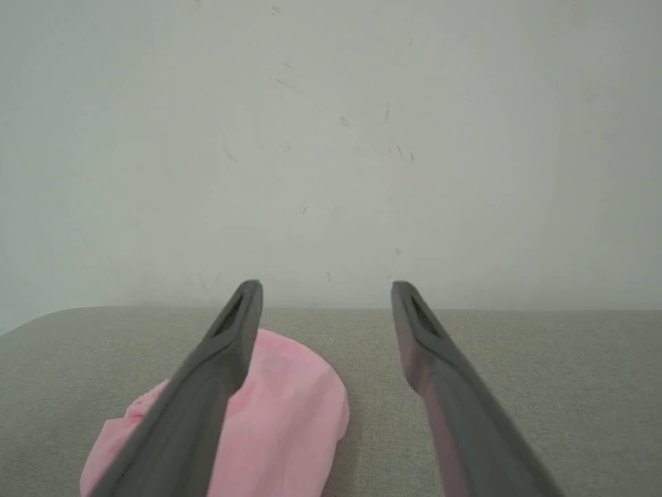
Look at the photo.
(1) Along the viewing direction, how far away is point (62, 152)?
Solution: 64.8 centimeters
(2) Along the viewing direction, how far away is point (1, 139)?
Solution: 66.5 centimeters
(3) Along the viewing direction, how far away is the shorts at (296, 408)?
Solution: 24.8 centimeters
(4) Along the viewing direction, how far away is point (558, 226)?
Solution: 49.6 centimeters
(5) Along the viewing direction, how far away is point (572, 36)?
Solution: 42.9 centimeters
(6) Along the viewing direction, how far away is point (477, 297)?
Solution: 55.8 centimeters
